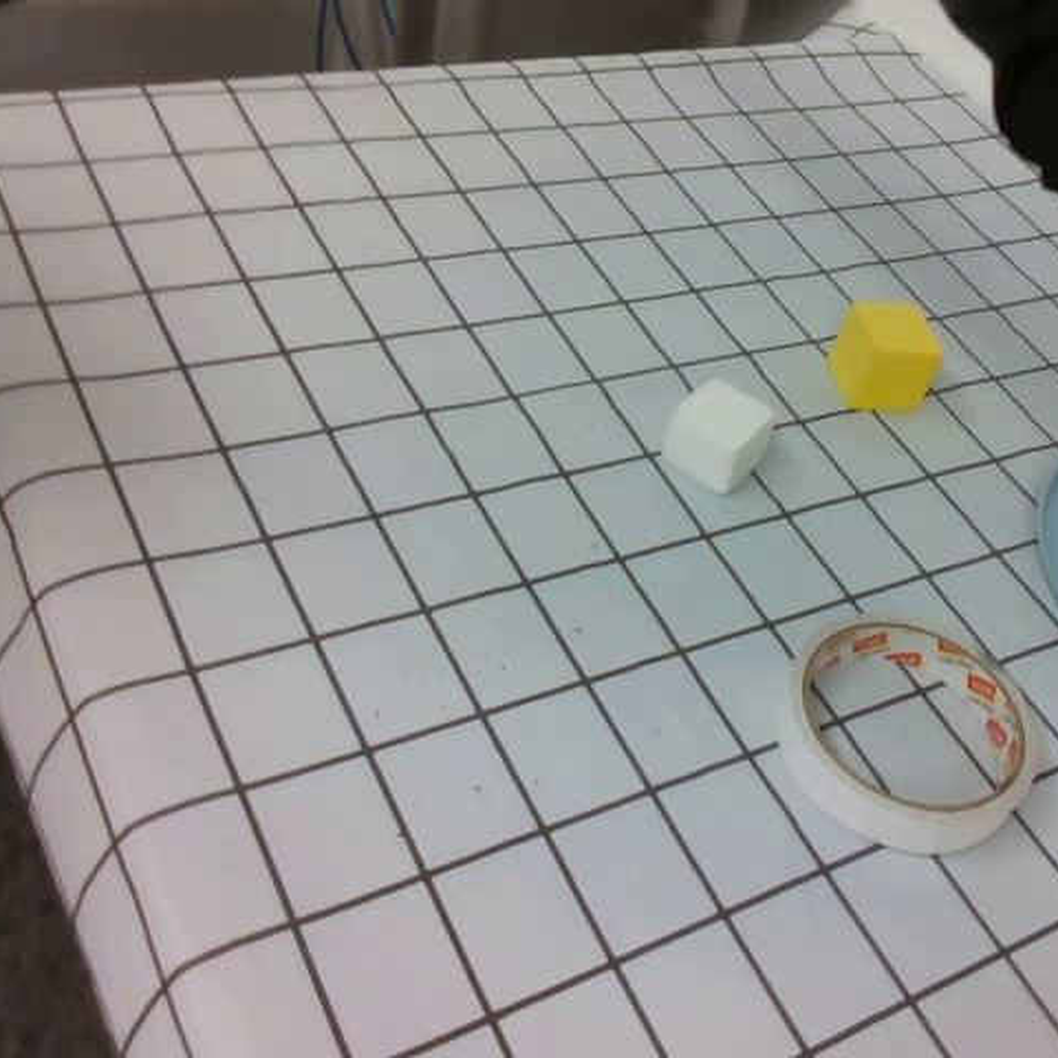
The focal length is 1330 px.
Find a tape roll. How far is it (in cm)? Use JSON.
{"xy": [904, 825], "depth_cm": 43.0}
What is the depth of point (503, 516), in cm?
50.0
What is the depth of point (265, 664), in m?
0.432
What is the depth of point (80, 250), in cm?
54.5
